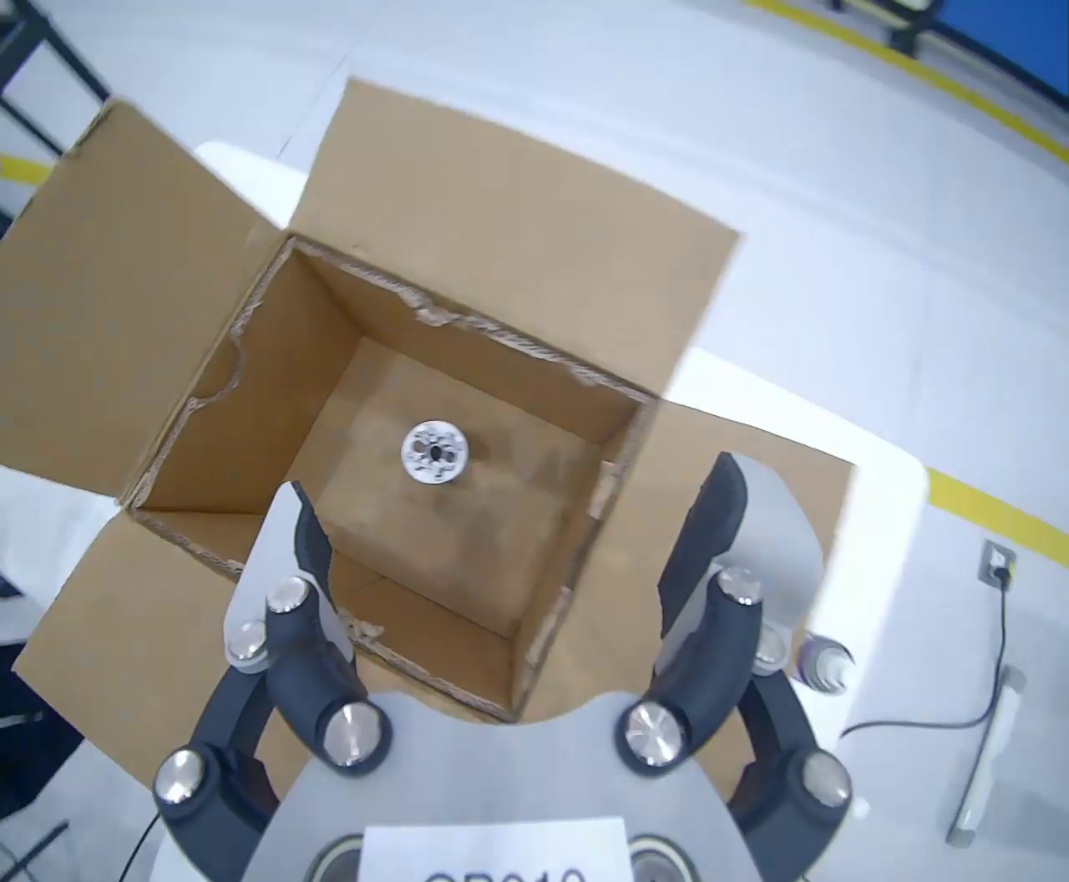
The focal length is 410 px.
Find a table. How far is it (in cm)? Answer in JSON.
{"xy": [776, 408], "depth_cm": 44.0}
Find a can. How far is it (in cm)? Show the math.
Pixel: (822, 663)
Endpoints: (814, 690), (834, 640)
Size in the image = √((834 - 814)² + (690 - 640)²) = 54 px
Physical size ≈ 4.2 cm
Distance = focal length · physical size / size in the image = 410 · 4.2 / 54 = 31.9 cm
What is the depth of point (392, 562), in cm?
40.6
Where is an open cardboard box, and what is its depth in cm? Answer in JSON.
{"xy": [509, 252], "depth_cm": 28.0}
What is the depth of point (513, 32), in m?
1.319
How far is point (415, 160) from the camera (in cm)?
28.4
